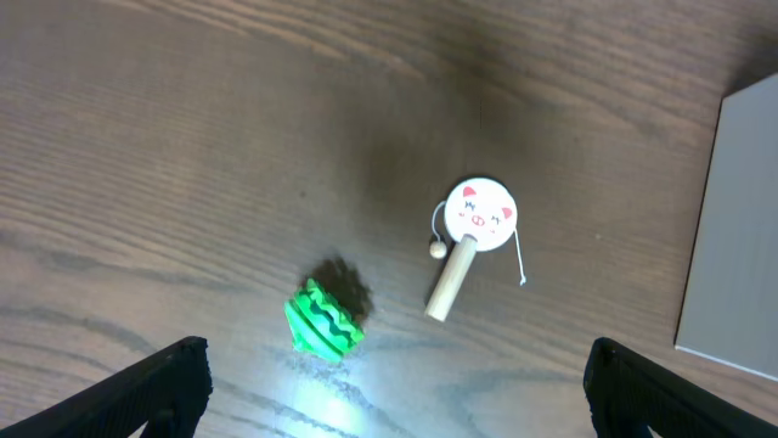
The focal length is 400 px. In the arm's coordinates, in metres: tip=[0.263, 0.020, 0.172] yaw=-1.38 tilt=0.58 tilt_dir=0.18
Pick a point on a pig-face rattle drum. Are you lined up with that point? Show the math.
Pig-face rattle drum: at (479, 212)
Going straight down, the gripper lands at: (386, 299)
Offset right in the picture: about 0.064 m
Offset up in the picture: about 0.060 m
Picture right, in the arm's axes = (cos(yaw), sin(yaw)) = (cos(-1.38), sin(-1.38)) = (0.190, -0.982)
Picture up, in the arm's axes = (-sin(yaw), cos(yaw)) = (0.982, 0.190)
Move = offset right * picture right + offset up * picture up = 0.064 * (0.190, -0.982) + 0.060 * (0.982, 0.190) = (0.071, -0.051) m
New position = tip + move = (0.263, 0.020) + (0.071, -0.051) = (0.334, -0.031) m
Length of the move = sqrt(0.071^2 + (-0.051)^2) = 0.087 m
Lined up (within 0.02 m)? 0.087 >= 0.02, so no
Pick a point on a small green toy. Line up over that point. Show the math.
Small green toy: at (328, 335)
Going straight down, the gripper lands at: (386, 299)
Offset right in the picture: about -0.033 m
Offset up in the picture: about -0.018 m
Picture right, in the arm's axes = (cos(yaw), sin(yaw)) = (cos(-1.38), sin(-1.38)) = (0.190, -0.982)
Picture up, in the arm's axes = (-sin(yaw), cos(yaw)) = (0.982, 0.190)
Move = offset right * picture right + offset up * picture up = -0.033 * (0.190, -0.982) + (-0.018) * (0.982, 0.190) = (-0.024, 0.029) m
New position = tip + move = (0.263, 0.020) + (-0.024, 0.029) = (0.239, 0.049) m
Length of the move = sqrt((-0.024)^2 + 0.029^2) = 0.038 m
Already lined up (within 0.02 m)? 0.038 >= 0.02, so no
